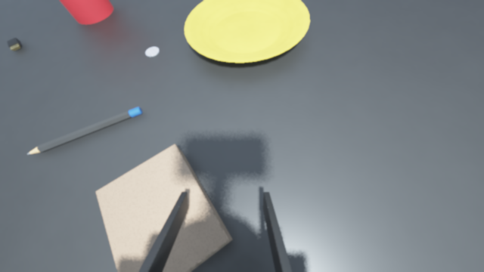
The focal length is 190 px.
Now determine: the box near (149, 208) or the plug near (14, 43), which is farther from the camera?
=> The plug
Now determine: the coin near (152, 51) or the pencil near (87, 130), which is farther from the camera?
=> The coin
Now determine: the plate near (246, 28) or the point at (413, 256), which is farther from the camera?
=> The plate near (246, 28)
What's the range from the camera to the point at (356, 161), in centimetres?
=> 20 centimetres
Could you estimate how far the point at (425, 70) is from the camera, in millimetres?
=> 248 millimetres
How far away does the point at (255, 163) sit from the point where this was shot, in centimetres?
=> 21 centimetres
